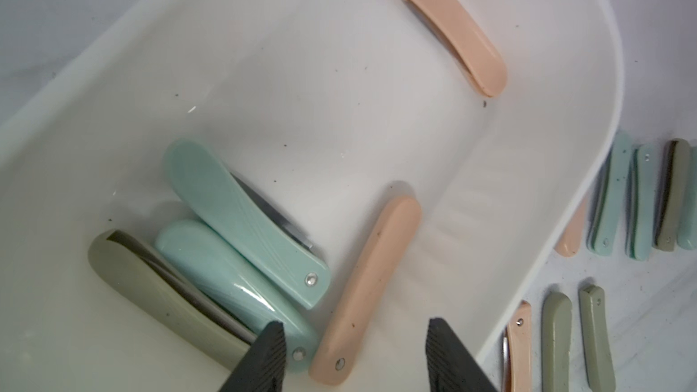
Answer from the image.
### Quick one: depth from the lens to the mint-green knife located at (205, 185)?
133 mm

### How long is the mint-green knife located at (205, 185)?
98 mm

